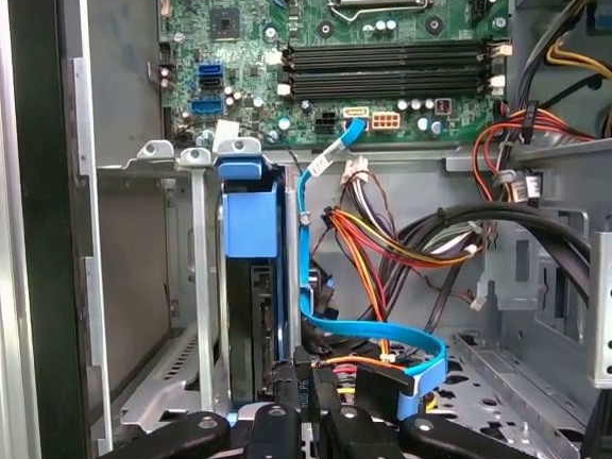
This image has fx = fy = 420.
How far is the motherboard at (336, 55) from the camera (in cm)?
28.8
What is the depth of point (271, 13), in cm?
30.2
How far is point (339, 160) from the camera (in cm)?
31.5
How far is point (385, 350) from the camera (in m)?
0.257
